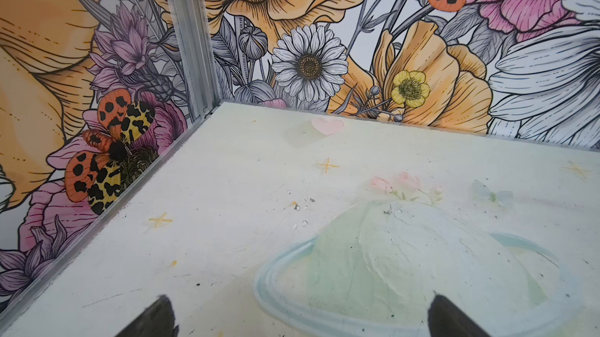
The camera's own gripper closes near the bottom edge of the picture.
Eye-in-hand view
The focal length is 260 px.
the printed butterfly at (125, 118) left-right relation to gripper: left
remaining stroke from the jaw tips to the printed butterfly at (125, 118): 27.2 cm
